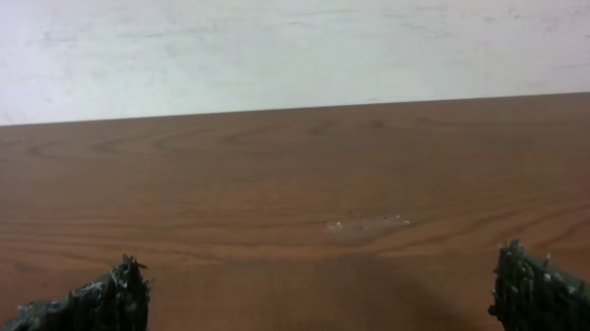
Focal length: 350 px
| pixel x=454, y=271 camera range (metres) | 0.292 |
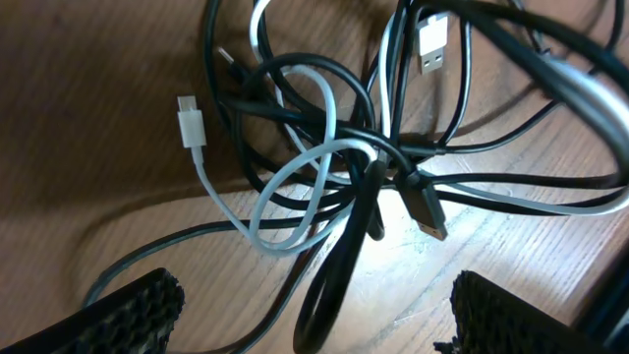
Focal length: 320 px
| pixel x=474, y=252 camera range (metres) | 0.206 |
